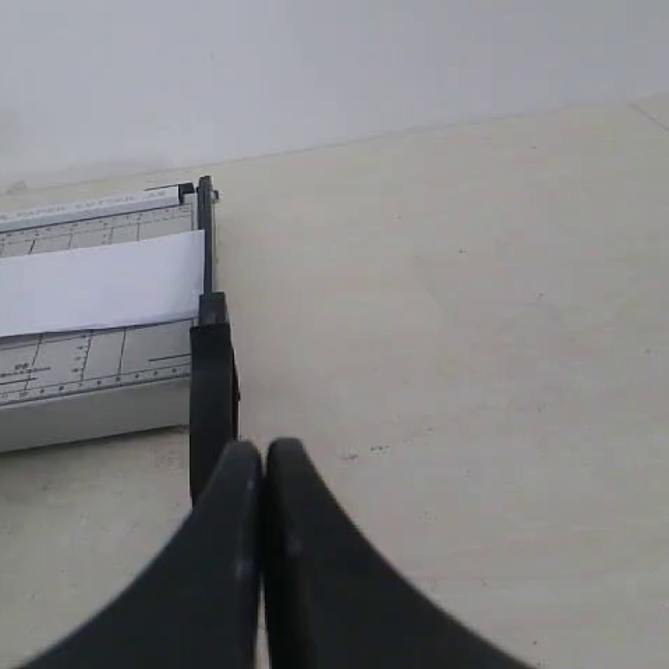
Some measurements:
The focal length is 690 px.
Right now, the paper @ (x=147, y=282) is thirteen inches from the gripper tips.
